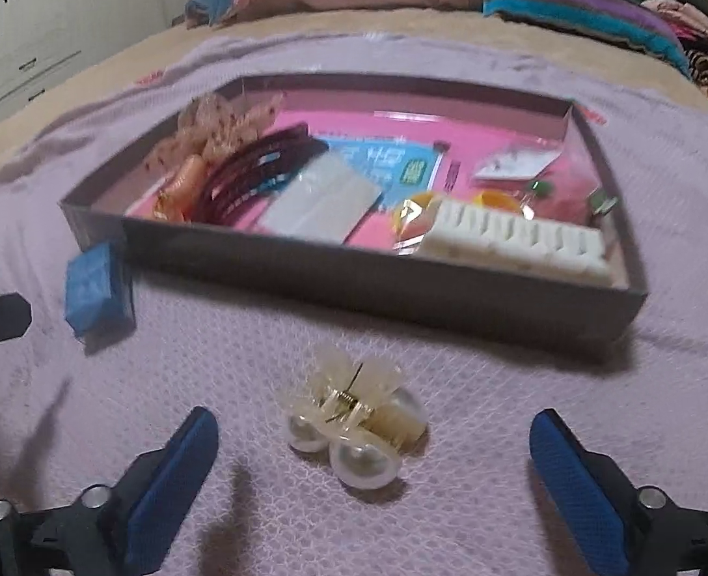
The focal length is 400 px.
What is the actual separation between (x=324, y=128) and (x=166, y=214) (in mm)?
152

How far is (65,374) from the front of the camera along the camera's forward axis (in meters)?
0.152

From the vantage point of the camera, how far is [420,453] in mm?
121

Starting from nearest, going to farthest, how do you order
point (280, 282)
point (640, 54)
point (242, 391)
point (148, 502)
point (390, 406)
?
point (148, 502) < point (390, 406) < point (242, 391) < point (280, 282) < point (640, 54)

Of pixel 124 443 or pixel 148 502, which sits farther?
pixel 124 443

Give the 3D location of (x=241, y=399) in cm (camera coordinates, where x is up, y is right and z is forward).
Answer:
(-4.1, -4.2, 14.0)

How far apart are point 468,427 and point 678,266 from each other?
0.512ft

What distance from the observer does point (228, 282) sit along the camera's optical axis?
0.176m

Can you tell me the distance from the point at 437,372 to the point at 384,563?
0.070 m

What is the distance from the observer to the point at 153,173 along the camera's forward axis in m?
0.263

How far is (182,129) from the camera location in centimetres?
26.2

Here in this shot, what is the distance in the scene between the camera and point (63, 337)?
16.8 cm

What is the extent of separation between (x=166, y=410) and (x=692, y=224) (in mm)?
313

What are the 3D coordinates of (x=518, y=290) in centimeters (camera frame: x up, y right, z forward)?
(-0.1, 5.6, 12.8)

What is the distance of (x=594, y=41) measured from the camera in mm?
760

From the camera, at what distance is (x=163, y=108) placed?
1.218ft

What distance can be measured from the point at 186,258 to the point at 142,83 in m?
0.444

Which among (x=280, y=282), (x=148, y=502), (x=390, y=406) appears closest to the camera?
(x=148, y=502)

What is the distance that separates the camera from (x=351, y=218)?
0.661ft

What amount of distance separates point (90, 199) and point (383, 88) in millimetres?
242

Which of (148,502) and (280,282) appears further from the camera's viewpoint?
(280,282)

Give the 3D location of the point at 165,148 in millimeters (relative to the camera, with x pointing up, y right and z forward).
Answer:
(99, -134, 249)

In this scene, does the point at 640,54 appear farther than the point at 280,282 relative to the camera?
Yes
